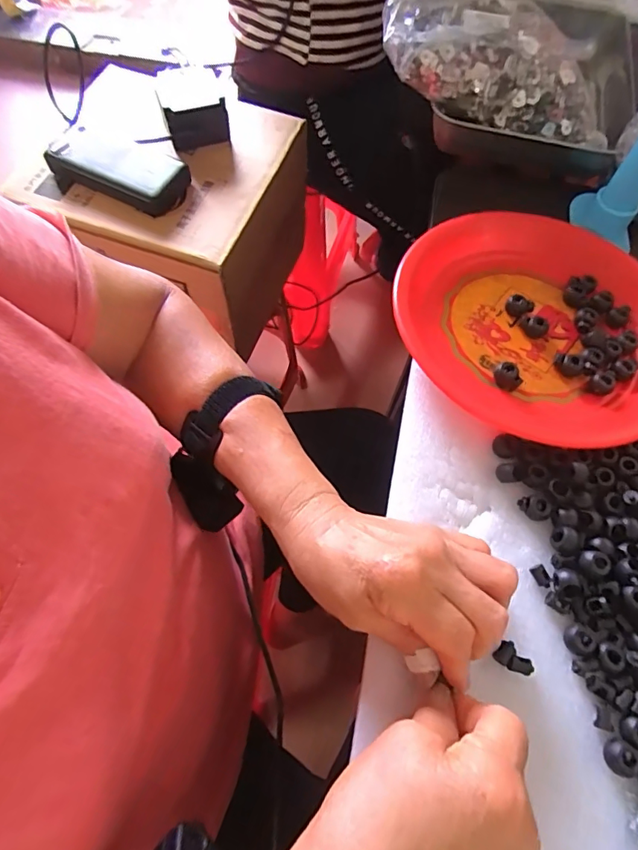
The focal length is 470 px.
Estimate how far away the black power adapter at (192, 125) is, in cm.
57.5
